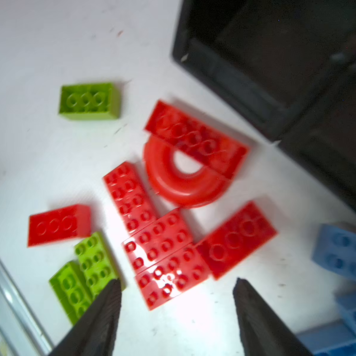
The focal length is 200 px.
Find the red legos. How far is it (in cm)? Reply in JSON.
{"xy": [166, 261], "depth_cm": 18.0}
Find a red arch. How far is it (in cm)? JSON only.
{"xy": [179, 184], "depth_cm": 19.2}
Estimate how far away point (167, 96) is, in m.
0.216
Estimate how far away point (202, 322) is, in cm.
18.7
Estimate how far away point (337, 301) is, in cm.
16.1
